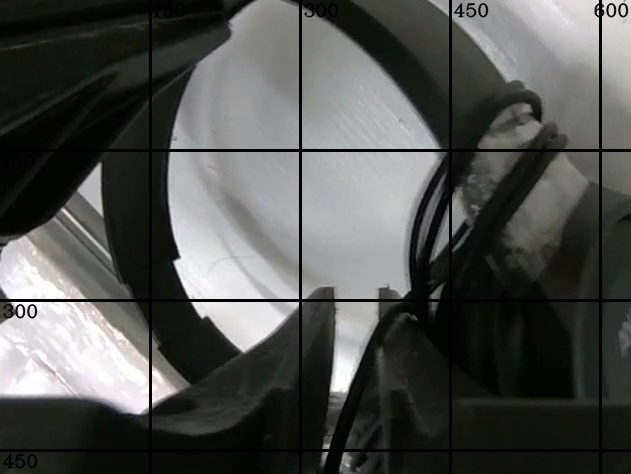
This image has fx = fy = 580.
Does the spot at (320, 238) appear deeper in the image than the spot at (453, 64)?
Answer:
Yep
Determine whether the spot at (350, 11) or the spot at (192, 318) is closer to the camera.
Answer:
The spot at (350, 11)
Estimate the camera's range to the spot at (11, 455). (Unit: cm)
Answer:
3.4 cm
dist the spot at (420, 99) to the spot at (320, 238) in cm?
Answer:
11.6 cm
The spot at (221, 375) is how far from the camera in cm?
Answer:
9.3 cm
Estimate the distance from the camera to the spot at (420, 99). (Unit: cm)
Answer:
10.2 cm
